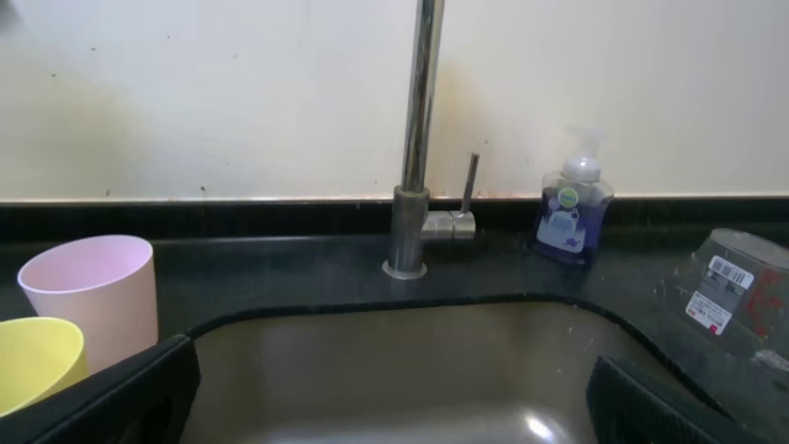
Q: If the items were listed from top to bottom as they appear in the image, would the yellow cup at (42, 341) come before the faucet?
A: no
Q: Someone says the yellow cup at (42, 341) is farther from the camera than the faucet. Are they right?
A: no
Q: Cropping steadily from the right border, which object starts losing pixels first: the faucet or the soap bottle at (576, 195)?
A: the soap bottle
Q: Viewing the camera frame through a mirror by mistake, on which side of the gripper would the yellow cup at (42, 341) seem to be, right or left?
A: right
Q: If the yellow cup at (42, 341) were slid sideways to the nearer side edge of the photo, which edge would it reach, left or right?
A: left
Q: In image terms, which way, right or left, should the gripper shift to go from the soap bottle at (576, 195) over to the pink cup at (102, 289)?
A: left
